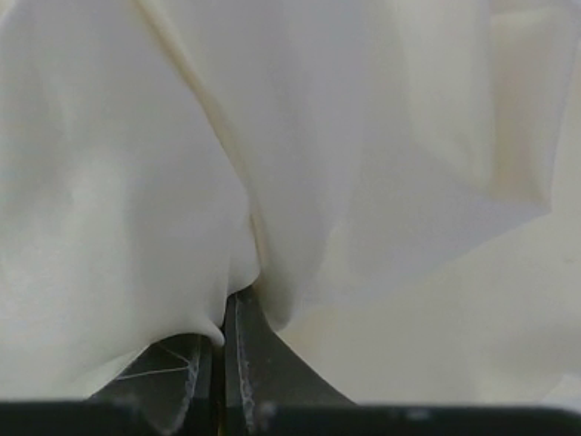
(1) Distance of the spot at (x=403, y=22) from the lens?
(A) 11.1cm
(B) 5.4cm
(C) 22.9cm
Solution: C
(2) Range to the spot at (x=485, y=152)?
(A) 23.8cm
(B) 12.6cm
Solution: A
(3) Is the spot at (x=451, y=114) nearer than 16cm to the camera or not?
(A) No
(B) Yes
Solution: A
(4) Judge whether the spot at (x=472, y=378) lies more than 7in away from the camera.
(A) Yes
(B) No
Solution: A
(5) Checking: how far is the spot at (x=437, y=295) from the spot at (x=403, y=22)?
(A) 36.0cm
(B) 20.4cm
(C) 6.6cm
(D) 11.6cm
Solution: D
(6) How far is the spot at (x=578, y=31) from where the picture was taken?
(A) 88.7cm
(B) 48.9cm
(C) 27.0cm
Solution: C
